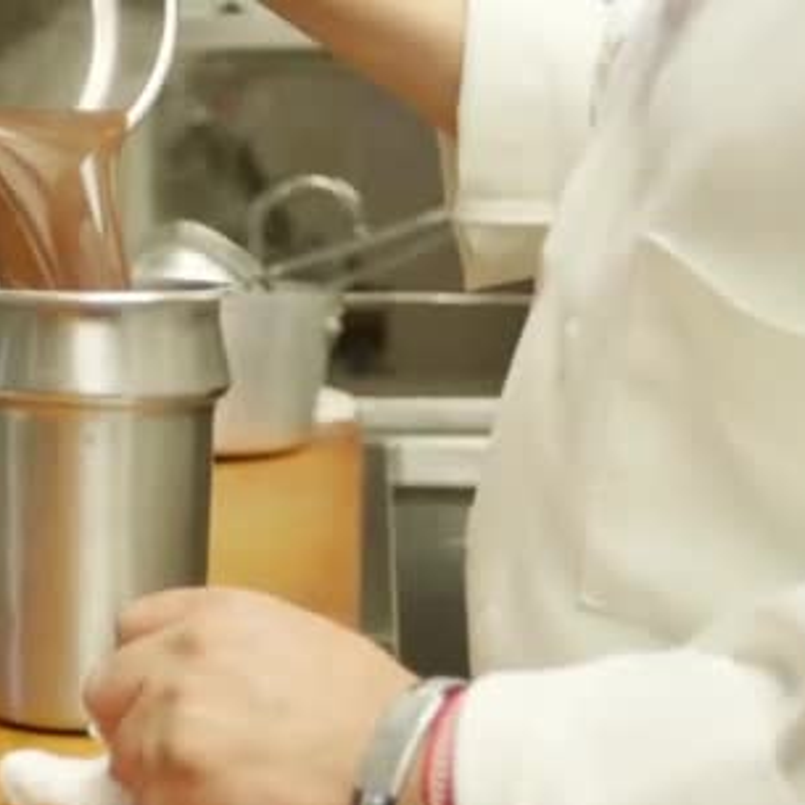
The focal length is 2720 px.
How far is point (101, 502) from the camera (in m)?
1.13
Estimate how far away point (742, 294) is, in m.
0.96
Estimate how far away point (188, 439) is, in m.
1.14
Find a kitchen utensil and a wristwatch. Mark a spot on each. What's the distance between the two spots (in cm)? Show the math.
Kitchen utensil: pixel (77, 476), depth ≈ 112.3 cm
Wristwatch: pixel (394, 782), depth ≈ 92.6 cm
Gap in the image plane ≈ 15.1 cm
Depth gap = 112.3 - 92.6 = 19.7 cm
Distance = √(gap in the image plane² + depth gap²) = √(15.1² + 19.7²) = 24.8 cm
